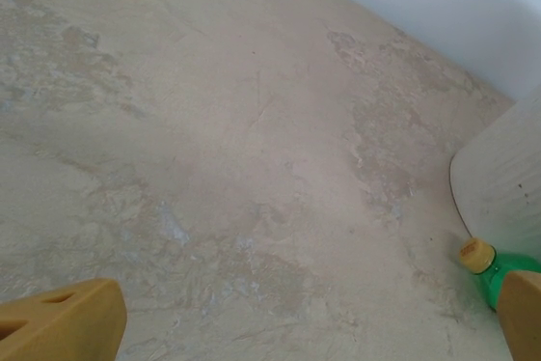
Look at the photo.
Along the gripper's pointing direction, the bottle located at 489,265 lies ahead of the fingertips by 8.1 inches.
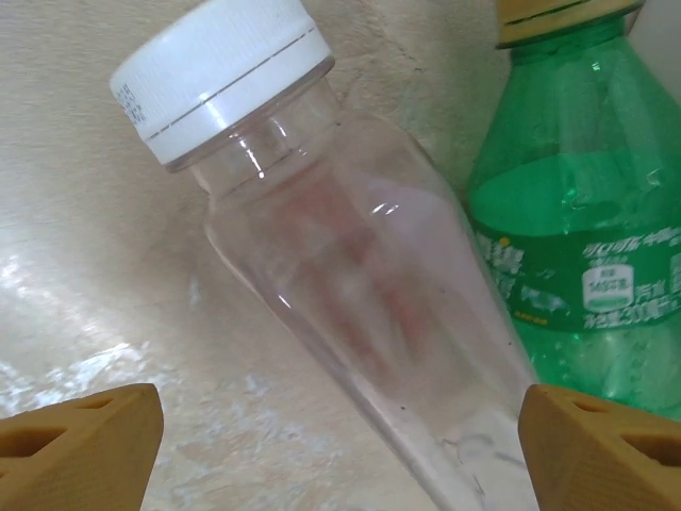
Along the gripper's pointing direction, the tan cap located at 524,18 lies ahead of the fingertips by 1.8 inches.
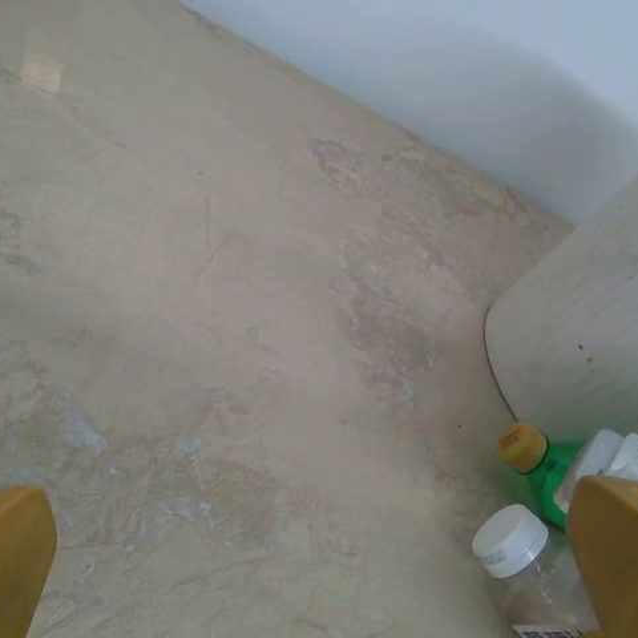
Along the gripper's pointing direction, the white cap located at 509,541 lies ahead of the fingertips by 5.2 inches.
